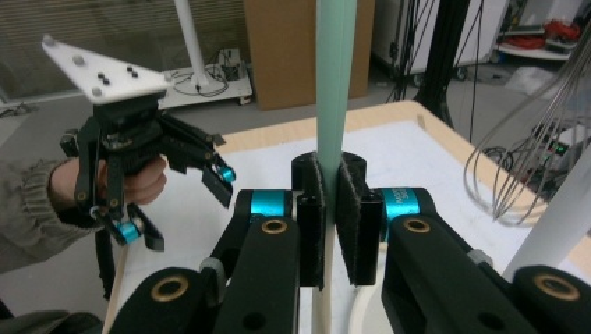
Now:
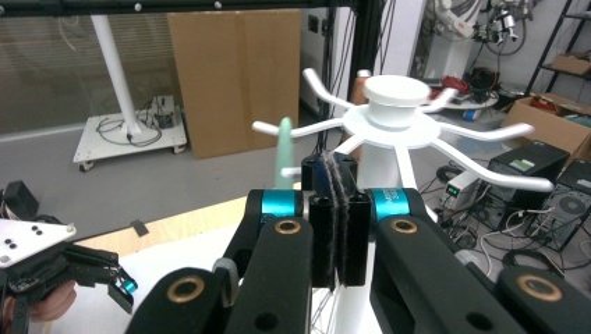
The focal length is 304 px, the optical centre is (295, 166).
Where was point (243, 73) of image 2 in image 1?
[312, 16]
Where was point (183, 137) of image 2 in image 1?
[248, 88]
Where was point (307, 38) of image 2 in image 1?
out of view
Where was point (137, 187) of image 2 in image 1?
hidden
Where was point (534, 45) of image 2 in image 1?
out of view
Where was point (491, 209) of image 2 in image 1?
out of view
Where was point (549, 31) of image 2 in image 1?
out of view
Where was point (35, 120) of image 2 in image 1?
hidden
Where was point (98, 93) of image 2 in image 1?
[170, 51]
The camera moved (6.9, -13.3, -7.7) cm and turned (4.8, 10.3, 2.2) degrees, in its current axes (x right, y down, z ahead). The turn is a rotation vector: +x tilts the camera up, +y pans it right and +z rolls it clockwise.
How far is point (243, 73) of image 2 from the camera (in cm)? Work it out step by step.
Match in image 1: (312, 16)
Lens distortion: small
With the camera's turn undone = (312, 16) rotated by (-4.8, -10.3, -2.2) degrees = (252, 46)
Shift in y = 46 - 73 = -27 px
Pixels from centre = 46 - 166 = -120 px
Depth = (focal length * move down - pixels from centre * move ahead) / shift = (304 * (-13.3) - (-120) * (-7.7)) / (-27) = (-4043.2 - 924) / (-27) = -4967.2 / (-27) = 184.0 cm
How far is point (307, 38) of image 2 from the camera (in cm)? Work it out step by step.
Match in image 1: out of view, so can't triangulate
Estimated depth ~ 220.3 cm
